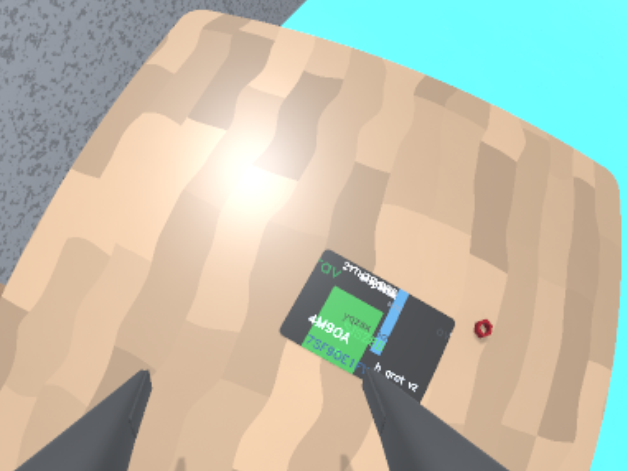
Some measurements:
In the left-right direction, how far is the card from the fingers? (in centimeters) Number only. Count right as positive. Answer: +5.9
Along the gripper's forward direction, how far do the fingertips have left to the nut? (in centimeters) Number only. Answer: 6.0
Verify: TCP axis passes within 2 centimetres of the point at 196,237. Reply YES or NO. Answer: NO
Approach-axis distance from fingertips to the card, please. (in centimeters) Number only. Answer: 6.6
pointing at the point at 309,386: required horizontal and vertical move
(in centimeters) Number only. Positive means right and up. Answer: (+2.6, -4.2)
Would the gripper still be short of the point at 196,237 after advancing 7.9 centimetres in the direction it points? Reply YES or NO. Answer: YES
how much further does the gripper need to advance to be level with the point at 309,386
(in centimeters) Number only. Answer: 4.7
